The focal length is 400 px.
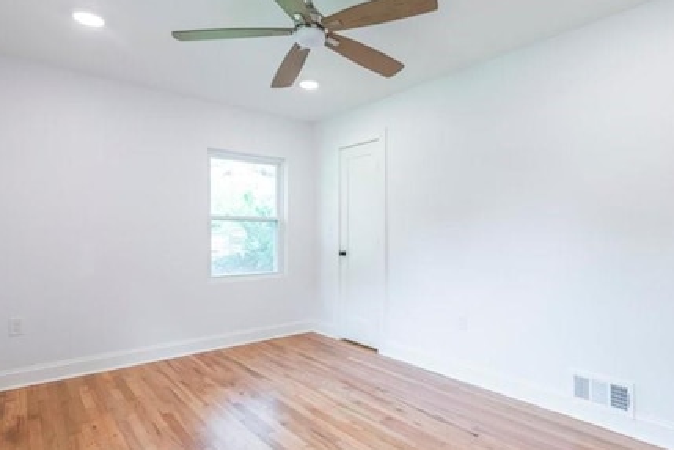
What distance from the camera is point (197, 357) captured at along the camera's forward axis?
3.87 meters

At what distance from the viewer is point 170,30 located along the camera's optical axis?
2713 mm

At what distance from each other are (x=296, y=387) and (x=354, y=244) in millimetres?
1740

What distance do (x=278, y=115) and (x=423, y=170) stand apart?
1.95 m

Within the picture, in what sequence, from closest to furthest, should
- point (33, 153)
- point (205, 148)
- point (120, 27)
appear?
1. point (120, 27)
2. point (33, 153)
3. point (205, 148)

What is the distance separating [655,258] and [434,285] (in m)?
1.61

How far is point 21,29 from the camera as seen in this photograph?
279 cm

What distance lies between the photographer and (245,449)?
222 cm

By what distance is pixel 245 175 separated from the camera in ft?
15.0

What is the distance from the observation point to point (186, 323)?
400cm

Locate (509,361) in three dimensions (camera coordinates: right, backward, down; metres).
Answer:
(1.26, -2.85, 0.98)

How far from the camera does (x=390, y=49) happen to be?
2.91m

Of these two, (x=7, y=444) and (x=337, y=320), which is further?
(x=337, y=320)

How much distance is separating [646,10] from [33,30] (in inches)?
150

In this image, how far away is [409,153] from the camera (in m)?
3.70

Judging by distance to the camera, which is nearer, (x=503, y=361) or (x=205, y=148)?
(x=503, y=361)

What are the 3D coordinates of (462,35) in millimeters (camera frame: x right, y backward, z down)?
(850, -2667, -1268)

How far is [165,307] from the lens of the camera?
389 centimetres

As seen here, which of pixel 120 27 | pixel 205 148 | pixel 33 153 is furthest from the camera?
pixel 205 148

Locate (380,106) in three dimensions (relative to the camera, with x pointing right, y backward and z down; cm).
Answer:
(45, -401, -118)

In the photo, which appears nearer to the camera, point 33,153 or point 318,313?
point 33,153

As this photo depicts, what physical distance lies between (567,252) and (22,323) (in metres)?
4.03

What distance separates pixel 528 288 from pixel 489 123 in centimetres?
127
